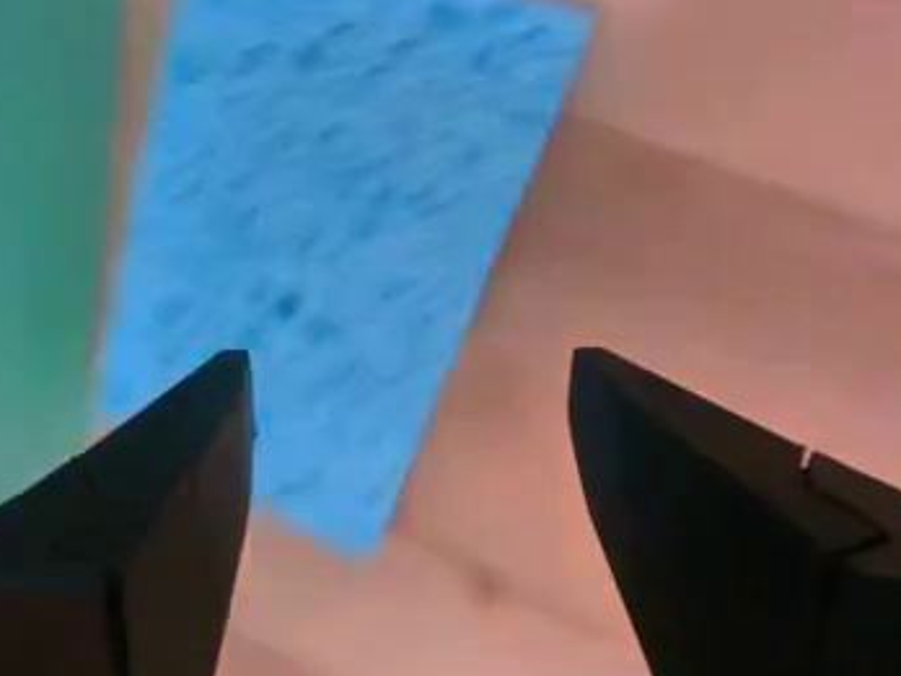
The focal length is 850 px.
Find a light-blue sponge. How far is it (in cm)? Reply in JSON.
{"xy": [374, 71], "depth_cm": 13.9}
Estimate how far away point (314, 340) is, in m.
0.159
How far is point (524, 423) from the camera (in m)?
0.151
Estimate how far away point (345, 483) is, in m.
0.166
